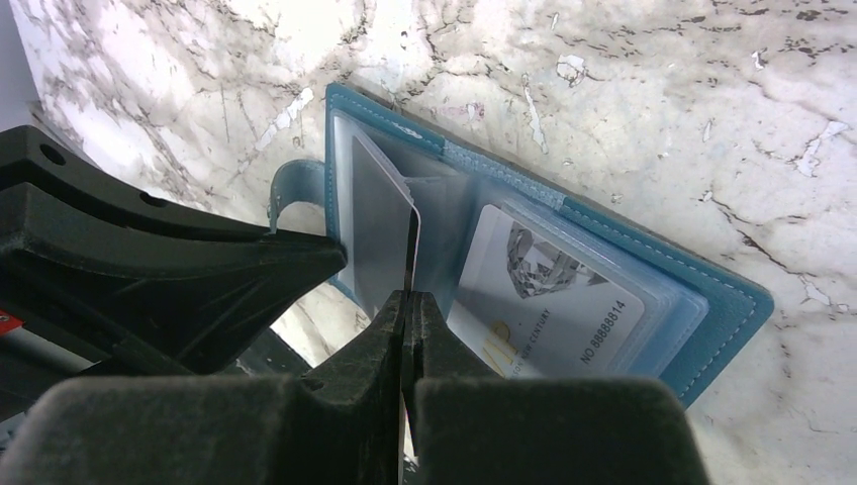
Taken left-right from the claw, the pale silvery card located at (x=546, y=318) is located 40mm to the right.
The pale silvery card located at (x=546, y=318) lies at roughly 128mm from the camera.
